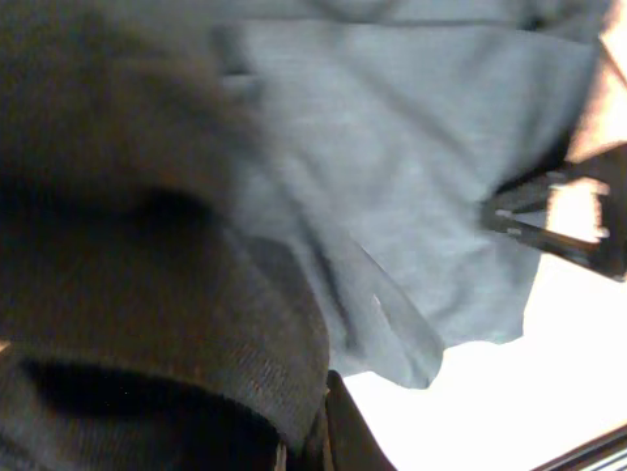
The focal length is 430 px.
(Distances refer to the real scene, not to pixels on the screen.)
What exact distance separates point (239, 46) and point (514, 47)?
13.8cm

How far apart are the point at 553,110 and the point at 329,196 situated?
0.438ft

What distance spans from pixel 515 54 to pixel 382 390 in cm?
23.2

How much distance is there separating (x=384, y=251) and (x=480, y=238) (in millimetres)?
59

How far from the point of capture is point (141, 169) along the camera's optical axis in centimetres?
18.4

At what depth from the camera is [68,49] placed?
0.550 feet

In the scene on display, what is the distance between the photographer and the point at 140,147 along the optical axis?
182 millimetres

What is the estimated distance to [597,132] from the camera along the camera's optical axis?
0.268 m

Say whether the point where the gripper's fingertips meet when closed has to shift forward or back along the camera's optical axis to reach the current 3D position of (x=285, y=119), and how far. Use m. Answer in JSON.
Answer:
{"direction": "forward", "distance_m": 0.103}

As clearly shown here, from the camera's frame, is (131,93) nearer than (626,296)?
Yes

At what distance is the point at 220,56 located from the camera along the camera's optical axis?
0.182 meters

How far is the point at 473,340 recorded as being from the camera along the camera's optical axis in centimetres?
30.2

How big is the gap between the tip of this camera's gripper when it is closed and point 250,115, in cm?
13.4

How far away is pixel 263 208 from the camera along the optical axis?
0.683ft

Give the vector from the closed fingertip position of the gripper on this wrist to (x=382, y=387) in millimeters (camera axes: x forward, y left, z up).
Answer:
(214, -52, -77)

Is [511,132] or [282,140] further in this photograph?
[511,132]

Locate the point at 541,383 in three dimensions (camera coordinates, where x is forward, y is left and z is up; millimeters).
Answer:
(357, -192, -125)

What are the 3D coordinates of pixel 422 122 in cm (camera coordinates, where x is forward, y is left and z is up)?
(21.7, -5.5, 5.8)

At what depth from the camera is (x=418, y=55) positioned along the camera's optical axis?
0.205 meters

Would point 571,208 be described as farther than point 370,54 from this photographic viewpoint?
Yes

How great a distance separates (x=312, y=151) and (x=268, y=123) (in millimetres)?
26

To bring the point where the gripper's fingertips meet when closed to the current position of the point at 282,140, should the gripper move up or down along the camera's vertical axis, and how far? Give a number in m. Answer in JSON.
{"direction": "up", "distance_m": 0.079}

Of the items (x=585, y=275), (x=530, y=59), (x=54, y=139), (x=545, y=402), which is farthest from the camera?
(x=545, y=402)

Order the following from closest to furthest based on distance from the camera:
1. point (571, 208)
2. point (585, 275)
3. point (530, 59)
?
point (530, 59)
point (571, 208)
point (585, 275)

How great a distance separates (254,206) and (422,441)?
259 millimetres

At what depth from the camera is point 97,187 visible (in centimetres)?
18.0

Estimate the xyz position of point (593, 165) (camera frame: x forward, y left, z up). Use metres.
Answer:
(0.202, -0.133, 0.033)
